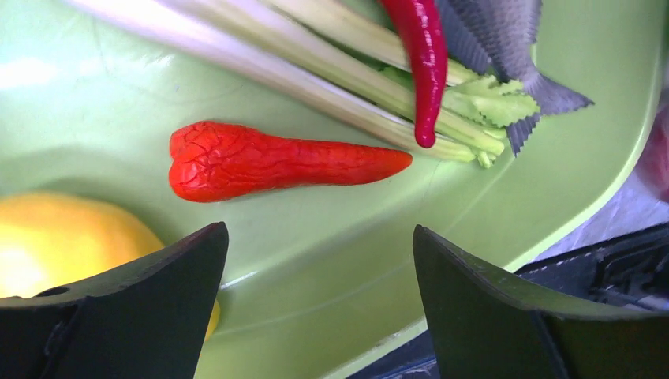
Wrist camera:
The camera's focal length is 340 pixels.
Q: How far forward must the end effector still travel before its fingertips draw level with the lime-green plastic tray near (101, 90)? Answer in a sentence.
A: Moving straight along its axis, the tool tip reaches the level of the lime-green plastic tray after 6.0 cm.
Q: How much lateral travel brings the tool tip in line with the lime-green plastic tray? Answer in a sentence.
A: The lateral move that lines the hand up with the lime-green plastic tray is 10.8 cm left.
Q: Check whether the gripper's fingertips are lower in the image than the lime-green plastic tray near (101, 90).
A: Yes.
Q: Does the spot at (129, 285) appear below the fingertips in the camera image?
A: Yes.
